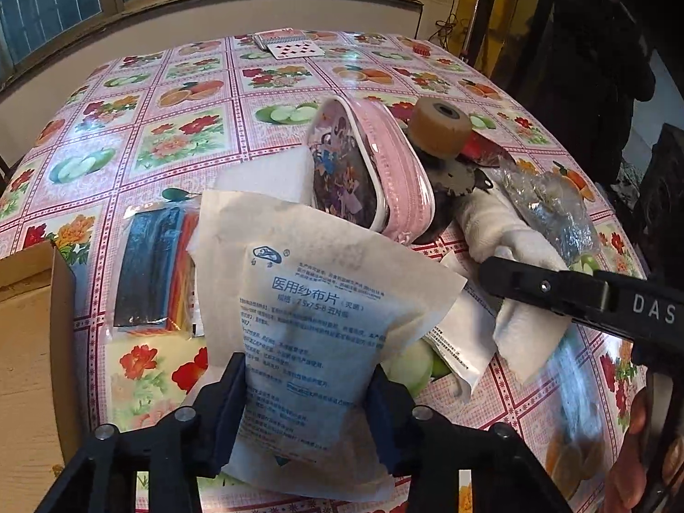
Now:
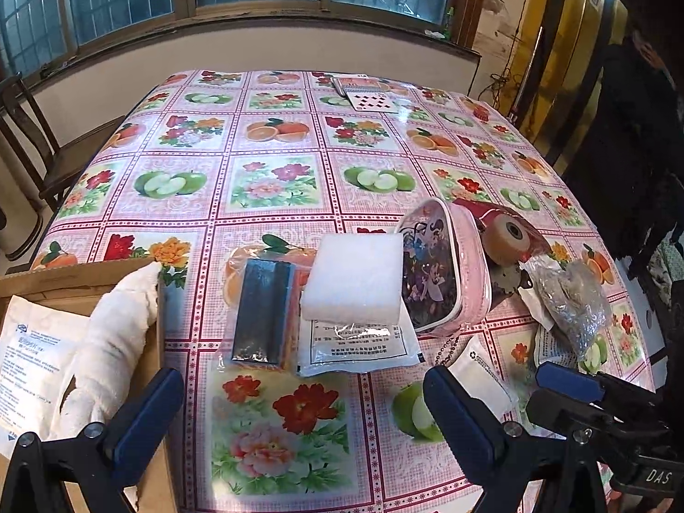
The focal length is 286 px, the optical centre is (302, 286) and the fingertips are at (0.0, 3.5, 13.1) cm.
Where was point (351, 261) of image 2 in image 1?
[242, 188]
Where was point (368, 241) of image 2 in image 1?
[262, 163]
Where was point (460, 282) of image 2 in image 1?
[378, 179]
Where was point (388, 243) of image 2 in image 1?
[289, 161]
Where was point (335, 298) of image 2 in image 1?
[221, 233]
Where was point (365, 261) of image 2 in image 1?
[258, 184]
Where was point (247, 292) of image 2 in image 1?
[129, 250]
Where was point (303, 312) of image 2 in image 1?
[195, 261]
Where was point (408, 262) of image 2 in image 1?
[320, 182]
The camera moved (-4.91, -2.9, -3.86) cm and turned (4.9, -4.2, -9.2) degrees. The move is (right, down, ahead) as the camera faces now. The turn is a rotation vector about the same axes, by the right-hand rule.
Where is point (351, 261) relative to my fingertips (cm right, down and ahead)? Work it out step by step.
In image 1: (242, 188)
Lens distortion: small
With the camera's turn undone = (242, 188) rotated by (-4.9, 4.2, 9.2) degrees = (279, 209)
Shift in x = 279 - 351 = -72 px
Pixels from centre = 279 - 302 = -23 px
Depth = (focal length × move right - pixels from centre × move ahead) / shift = (286 × (-4.91) - (-23) × (-3.86)) / (-72) = (-1404.26 - 88.78) / (-72) = -1493.04 / (-72) = 20.7 cm
Right of the camera = (x - centre x) × depth / focal length = (351 - 302) × 20.7 / 286 = 3.5 cm
Down from the camera = (y - centre y) × depth / focal length = (261 - 286) × 20.7 / 286 = -1.8 cm
Offset = (right, down, depth) - fingertips = (3.5, -1.8, 20.7) - (0.0, 3.5, 13.1) = (3.5, -5.3, 7.6) cm
Between the fingers? no
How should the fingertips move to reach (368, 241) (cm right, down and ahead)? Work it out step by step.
In image 1: (262, 163)
Lens distortion: small
With the camera's turn undone = (262, 163) rotated by (-4.9, 4.2, 9.2) degrees = (302, 189)
Shift in x = 302 - 368 = -66 px
Pixels from centre = 302 - 302 = 0 px
Depth = (focal length × move right - pixels from centre × move ahead) / shift = (286 × (-4.91) - 0 × (-3.86)) / (-66) = (-1404.26 - 0) / (-66) = -1404.26 / (-66) = 21.3 cm
Right of the camera = (x - centre x) × depth / focal length = (368 - 302) × 21.3 / 286 = 4.9 cm
Down from the camera = (y - centre y) × depth / focal length = (241 - 286) × 21.3 / 286 = -3.4 cm
Offset = (right, down, depth) - fingertips = (4.9, -3.4, 21.3) - (0.0, 3.5, 13.1) = (4.9, -6.9, 8.2) cm
Between the fingers? no
